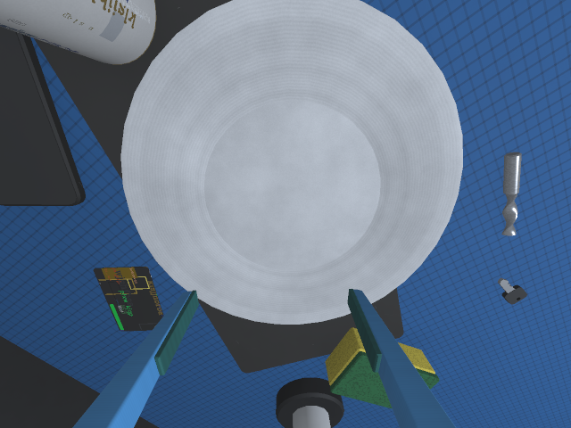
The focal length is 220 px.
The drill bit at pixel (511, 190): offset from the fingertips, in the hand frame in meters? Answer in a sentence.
0.196 m to the right, 0.025 m up and 0.095 m forward to get there.
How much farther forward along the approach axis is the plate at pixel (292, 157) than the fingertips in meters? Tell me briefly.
The plate at pixel (292, 157): 0.097 m.
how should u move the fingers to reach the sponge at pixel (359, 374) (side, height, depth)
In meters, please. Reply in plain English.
Roughly 0.085 m to the right, 0.168 m down and 0.072 m forward.
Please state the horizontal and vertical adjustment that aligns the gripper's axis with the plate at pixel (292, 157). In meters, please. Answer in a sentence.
0.012 m to the right and 0.052 m up should do it.
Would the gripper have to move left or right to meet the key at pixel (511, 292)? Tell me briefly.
Right.
